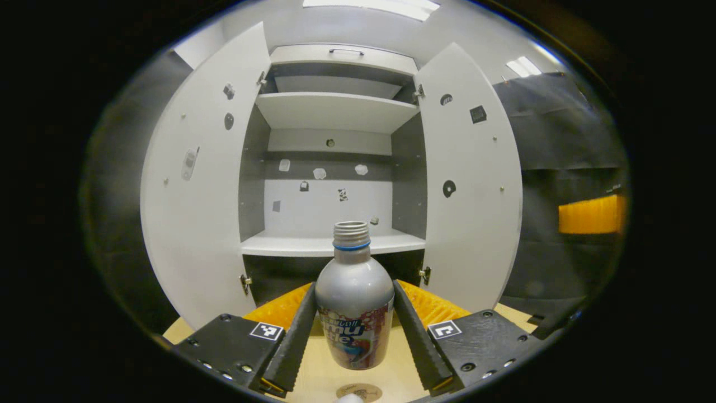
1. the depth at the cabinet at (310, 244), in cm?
41.0 centimeters.
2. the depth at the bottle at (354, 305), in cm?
9.5 centimeters.
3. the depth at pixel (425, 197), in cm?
44.4 centimeters.
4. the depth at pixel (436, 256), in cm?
37.4 centimeters.
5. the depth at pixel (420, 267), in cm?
42.8 centimeters.
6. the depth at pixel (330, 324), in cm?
9.8 centimeters.
